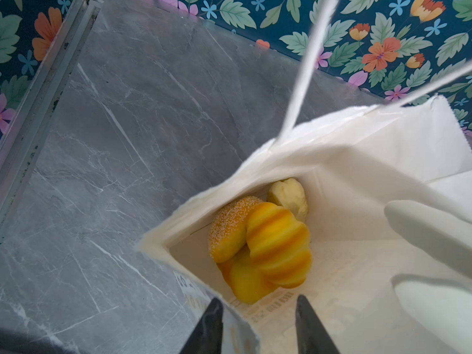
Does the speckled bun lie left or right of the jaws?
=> left
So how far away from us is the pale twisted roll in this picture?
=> approximately 28.5 cm
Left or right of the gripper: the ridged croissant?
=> right
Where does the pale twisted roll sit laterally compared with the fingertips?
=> 4.0 cm right
